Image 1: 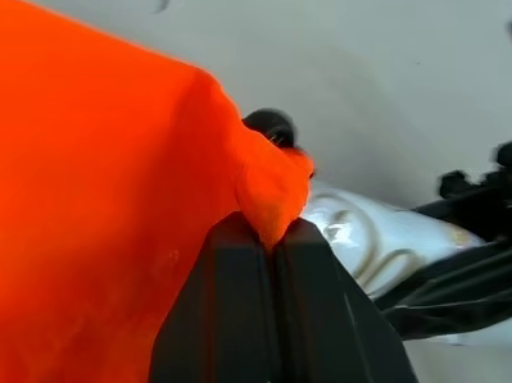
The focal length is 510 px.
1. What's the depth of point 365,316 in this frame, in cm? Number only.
6.8
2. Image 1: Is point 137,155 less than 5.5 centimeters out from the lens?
no
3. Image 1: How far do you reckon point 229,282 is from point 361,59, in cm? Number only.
30.4
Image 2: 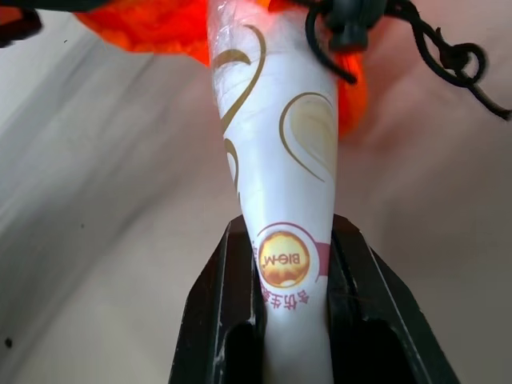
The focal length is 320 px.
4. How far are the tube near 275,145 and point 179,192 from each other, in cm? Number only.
10.0
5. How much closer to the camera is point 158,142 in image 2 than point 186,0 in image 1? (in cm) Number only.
10.2
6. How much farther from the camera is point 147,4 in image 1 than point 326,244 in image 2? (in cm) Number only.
20.0
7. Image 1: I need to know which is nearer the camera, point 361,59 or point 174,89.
point 174,89
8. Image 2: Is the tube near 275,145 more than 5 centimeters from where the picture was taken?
yes
